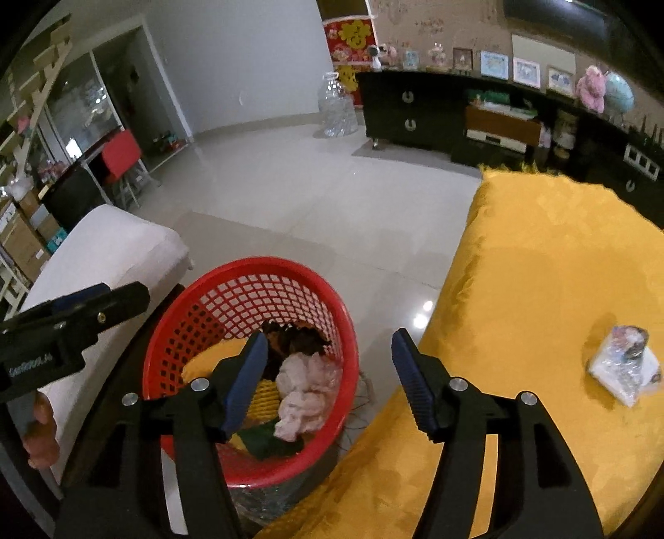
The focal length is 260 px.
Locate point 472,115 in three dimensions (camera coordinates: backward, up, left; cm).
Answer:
(-82.7, 67.8, -61.6)

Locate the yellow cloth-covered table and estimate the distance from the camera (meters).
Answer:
(540, 265), 0.184 meters

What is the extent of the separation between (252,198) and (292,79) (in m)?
1.18

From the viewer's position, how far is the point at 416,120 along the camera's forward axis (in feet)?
3.15

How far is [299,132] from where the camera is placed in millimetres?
1673

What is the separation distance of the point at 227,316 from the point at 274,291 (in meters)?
0.07

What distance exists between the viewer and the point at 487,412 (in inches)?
2.42

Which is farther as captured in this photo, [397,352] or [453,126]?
[453,126]

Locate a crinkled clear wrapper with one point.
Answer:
(623, 365)

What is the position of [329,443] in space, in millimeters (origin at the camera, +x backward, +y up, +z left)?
(-133, -106, 1)

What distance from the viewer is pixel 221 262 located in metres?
0.91

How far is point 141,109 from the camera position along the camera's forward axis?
268.9 cm

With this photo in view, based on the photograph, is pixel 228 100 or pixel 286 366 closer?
pixel 286 366

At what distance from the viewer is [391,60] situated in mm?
867

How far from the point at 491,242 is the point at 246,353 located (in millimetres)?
234

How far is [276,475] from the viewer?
0.399ft

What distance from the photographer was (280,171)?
1.30 m

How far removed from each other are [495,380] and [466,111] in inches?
44.85
